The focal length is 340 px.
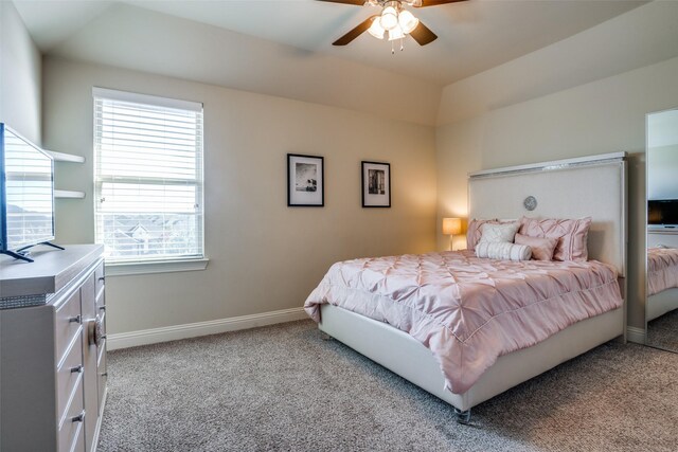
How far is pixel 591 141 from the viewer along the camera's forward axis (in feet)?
10.9

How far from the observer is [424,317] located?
1997 millimetres

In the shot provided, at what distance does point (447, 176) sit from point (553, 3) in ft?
7.84

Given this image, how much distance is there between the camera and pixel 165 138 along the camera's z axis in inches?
123

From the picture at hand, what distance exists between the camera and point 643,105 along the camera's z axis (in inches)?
118

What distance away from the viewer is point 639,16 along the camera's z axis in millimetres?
2674

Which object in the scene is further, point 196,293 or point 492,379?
point 196,293

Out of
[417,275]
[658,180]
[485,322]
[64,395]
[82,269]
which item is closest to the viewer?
[64,395]

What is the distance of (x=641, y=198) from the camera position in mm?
3010

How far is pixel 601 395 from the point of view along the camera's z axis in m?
2.11

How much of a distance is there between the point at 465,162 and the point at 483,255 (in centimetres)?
160

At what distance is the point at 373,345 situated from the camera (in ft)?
7.98

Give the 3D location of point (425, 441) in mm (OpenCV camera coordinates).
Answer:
(435, 1088, 1696)

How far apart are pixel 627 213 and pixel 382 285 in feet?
8.12

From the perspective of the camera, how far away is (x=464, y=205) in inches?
179

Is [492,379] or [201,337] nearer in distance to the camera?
[492,379]

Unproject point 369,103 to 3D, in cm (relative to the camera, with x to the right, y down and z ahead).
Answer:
(37, -150, 412)

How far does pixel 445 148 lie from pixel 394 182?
96cm

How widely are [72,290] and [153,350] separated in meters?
2.03

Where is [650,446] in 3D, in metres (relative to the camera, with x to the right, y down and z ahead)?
(1.53, 1.08, 1.65)

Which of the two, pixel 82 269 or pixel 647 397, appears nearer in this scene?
pixel 82 269

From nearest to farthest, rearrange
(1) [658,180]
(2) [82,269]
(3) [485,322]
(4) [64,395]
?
(4) [64,395] < (2) [82,269] < (3) [485,322] < (1) [658,180]

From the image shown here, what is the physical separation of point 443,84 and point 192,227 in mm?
3409
